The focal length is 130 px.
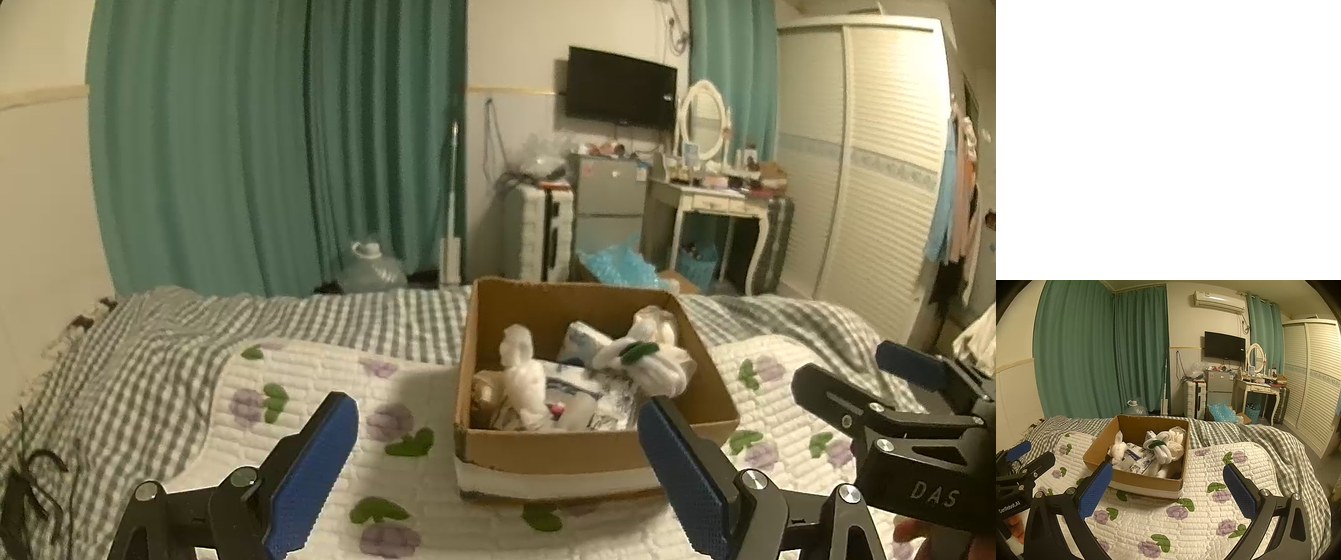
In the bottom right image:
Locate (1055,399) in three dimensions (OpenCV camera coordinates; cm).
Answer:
(-96.7, -21.8, 81.8)

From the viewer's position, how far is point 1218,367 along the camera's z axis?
1.83m

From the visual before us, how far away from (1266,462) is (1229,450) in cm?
12.1

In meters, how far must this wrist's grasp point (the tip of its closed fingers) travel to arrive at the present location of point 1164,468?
0.18

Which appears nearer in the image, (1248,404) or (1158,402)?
(1248,404)

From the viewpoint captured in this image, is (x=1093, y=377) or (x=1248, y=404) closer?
(x=1093, y=377)

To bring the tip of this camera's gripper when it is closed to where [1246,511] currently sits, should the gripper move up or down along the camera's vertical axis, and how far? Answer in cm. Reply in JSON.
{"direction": "down", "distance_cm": 1.8}

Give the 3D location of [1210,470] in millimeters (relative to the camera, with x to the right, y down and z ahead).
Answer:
(112, 123, 331)

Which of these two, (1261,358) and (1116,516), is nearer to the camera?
(1116,516)

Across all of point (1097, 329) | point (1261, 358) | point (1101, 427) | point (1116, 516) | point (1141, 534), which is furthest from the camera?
point (1261, 358)

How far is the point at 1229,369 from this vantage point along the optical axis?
1847mm

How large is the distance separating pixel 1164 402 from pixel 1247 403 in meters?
1.38

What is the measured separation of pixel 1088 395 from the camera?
1.30 m

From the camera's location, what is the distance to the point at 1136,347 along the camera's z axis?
72.10 inches

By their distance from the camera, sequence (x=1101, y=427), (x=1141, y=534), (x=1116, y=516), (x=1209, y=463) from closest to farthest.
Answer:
(x=1141, y=534) < (x=1116, y=516) < (x=1209, y=463) < (x=1101, y=427)

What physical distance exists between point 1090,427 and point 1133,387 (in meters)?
1.73

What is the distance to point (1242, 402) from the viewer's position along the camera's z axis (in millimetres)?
1793

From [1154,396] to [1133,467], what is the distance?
2.04 m

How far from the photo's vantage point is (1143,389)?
216.4 centimetres

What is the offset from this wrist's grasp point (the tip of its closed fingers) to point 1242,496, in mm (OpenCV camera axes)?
(47, 11, -61)

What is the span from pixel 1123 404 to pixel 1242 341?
227.4 centimetres

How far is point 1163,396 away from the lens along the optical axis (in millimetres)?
2086

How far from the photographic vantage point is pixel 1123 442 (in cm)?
31.6

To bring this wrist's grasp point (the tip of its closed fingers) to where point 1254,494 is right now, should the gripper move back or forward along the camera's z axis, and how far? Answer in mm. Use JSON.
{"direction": "back", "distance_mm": 71}

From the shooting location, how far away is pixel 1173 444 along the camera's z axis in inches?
11.66

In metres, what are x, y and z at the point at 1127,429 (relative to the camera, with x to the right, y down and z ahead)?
(-0.125, 0.014, 0.392)

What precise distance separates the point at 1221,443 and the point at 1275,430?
0.20m
